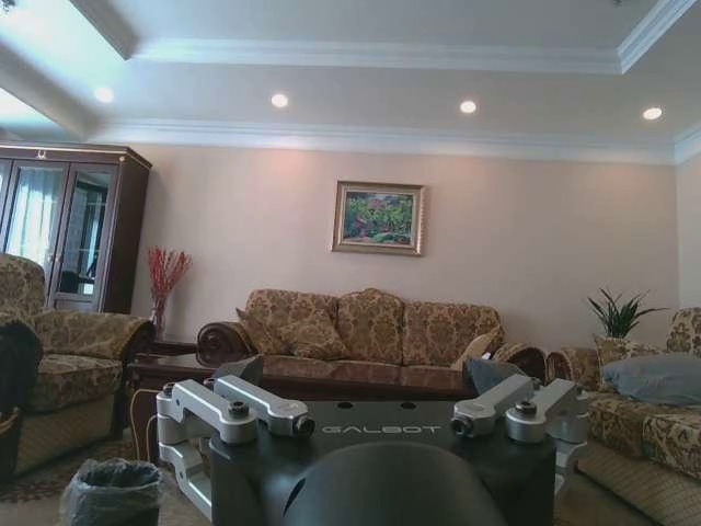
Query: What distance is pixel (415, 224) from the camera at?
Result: Approximately 3.70 m.
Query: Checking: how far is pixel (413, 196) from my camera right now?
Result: Approximately 3.73 m.
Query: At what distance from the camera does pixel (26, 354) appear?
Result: Approximately 1.59 m.
